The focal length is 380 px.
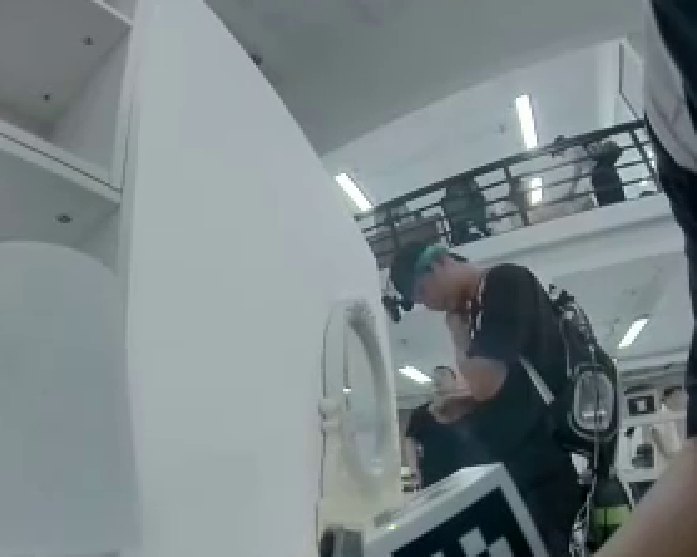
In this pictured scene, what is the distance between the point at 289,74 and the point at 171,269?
17.427 feet

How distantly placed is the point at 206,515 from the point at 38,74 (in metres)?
0.818

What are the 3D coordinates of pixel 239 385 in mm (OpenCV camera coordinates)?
(-229, 230, 785)

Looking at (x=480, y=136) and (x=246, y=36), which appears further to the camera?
(x=480, y=136)

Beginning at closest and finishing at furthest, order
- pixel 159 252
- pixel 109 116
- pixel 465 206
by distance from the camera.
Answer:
1. pixel 109 116
2. pixel 159 252
3. pixel 465 206

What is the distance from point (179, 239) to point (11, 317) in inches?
25.75

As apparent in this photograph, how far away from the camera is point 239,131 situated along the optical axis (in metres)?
1.210

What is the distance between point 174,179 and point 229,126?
16.80 inches

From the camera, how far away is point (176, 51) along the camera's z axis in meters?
1.047

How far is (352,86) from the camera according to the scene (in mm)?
5395

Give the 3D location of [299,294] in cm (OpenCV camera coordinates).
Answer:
(-14.8, 4.8, 120.4)

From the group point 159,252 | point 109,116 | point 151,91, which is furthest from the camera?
point 151,91

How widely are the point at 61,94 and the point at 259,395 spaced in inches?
28.77

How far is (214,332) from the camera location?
76.2cm

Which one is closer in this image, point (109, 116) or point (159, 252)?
point (109, 116)

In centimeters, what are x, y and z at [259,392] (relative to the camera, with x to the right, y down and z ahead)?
(-19.7, 26.4, 84.7)

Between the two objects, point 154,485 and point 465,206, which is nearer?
point 154,485

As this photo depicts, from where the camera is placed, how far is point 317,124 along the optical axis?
559.5 cm

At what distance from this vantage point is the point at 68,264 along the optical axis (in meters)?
0.176

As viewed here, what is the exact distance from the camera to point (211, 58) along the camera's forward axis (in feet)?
4.074

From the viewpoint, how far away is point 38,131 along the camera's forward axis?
493mm

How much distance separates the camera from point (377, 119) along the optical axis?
18.489 feet

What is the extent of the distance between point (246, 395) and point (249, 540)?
326mm
